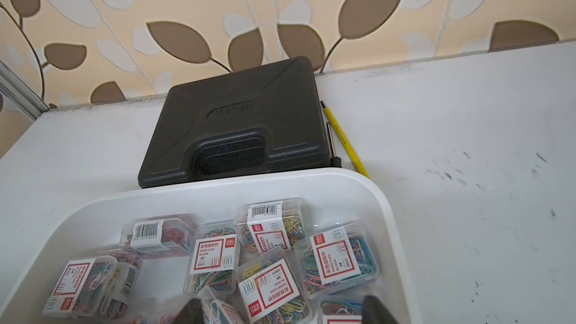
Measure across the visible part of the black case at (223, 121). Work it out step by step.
Physical span ≈ 23.1 cm
Opposite edges: (154, 130), (321, 110)
Span in pixels = √((321 − 154)² + (130 − 110)²) = 168 px
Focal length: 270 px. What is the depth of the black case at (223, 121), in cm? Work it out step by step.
Depth = focal length × physical span ÷ span in pixels = 270 × 23.1 ÷ 168 = 37.1 cm
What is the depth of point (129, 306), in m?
0.293
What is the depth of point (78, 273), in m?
0.281
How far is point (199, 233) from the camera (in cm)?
30.9
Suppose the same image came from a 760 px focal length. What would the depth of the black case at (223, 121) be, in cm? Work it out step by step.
Depth = focal length × physical span ÷ span in pixels = 760 × 23.1 ÷ 168 = 104.5 cm
